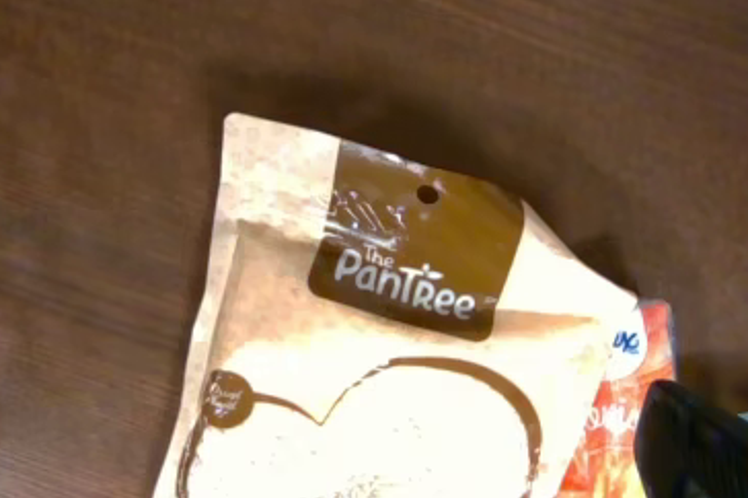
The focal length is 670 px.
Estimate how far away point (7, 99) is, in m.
0.280
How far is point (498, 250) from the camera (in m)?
0.238
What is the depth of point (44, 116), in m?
0.279
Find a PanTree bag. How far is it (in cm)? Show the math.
Pixel: (403, 330)
Opposite edges: (194, 335), (589, 412)
Apparent span = √((589 − 194)² + (412 − 335)²) = 402 px
Physical span ≈ 15.2 cm
Distance from the camera = focal length × physical span ÷ apparent span = 670 × 15.2 ÷ 402 = 25.3 cm
